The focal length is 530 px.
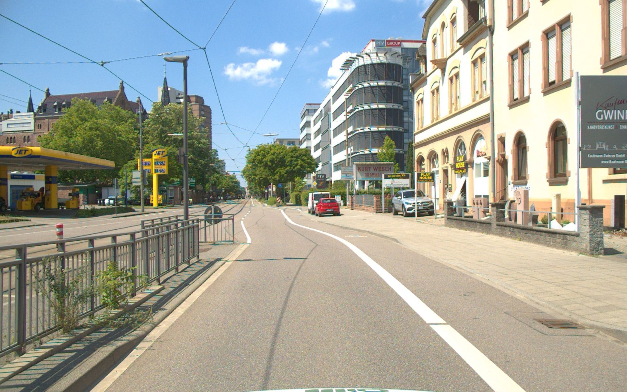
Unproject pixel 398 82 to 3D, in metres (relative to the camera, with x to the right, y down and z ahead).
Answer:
(11.71, -15.38, 77.34)

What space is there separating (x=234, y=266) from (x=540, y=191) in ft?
46.3

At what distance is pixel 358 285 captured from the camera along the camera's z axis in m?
9.00

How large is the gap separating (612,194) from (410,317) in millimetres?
12534

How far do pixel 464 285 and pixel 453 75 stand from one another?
79.4 feet

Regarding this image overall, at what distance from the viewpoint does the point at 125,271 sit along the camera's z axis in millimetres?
6723

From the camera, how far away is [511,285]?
9014 mm

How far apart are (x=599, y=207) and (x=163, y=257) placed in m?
11.8

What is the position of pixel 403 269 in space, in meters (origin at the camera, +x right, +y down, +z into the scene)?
(1.81, 1.55, 11.23)

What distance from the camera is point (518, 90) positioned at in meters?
22.7

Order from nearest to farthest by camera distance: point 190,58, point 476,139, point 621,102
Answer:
point 190,58 → point 621,102 → point 476,139

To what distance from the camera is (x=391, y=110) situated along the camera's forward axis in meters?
76.2

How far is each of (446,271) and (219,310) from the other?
5486mm

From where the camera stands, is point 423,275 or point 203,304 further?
point 423,275

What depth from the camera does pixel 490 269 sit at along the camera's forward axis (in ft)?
34.9

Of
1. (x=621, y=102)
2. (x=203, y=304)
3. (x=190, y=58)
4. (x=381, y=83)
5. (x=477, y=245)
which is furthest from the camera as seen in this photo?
(x=381, y=83)

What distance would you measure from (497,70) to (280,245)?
1448cm

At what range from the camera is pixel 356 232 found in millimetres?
22992

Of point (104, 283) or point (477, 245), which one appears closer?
point (104, 283)

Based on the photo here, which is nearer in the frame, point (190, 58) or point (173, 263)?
point (173, 263)

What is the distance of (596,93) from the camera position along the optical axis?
1323cm

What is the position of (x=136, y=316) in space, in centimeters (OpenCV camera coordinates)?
(-208, 134, 602)

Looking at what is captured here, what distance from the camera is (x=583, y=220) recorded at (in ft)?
40.1
